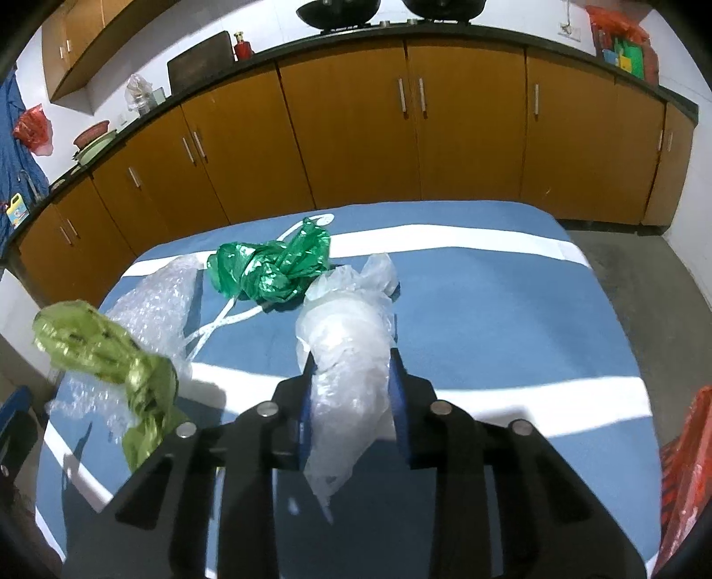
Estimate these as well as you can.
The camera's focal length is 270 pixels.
* **table pixel:** column 490, row 303
* **nearer to lens (the dark green bag at column 272, row 267 / pixel column 324, row 86):** dark green bag at column 272, row 267
* **white crumpled plastic bag position in the image:** column 347, row 356
